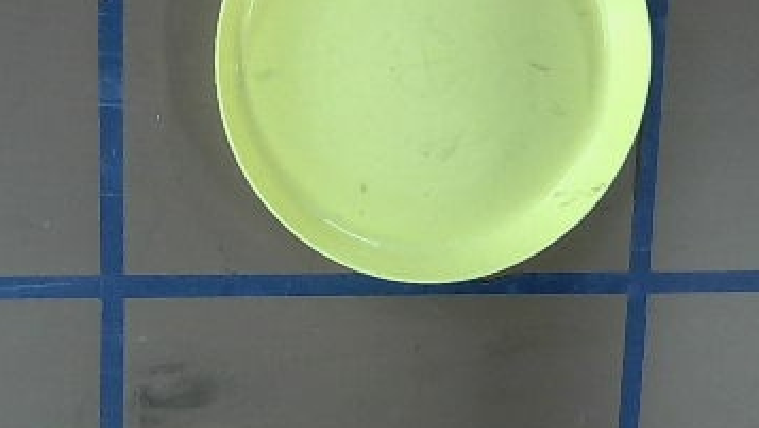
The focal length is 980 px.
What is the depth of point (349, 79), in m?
0.418
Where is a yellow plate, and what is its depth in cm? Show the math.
Pixel: (434, 28)
Edges: (215, 56), (647, 56)
Size in the image = 647 - 215 = 432 px
Real size ≈ 18.6 cm
Distance = focal length · real size / size in the image = 980 · 18.6 / 432 = 42.2 cm
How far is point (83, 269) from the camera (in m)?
0.418
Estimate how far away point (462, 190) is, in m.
0.430
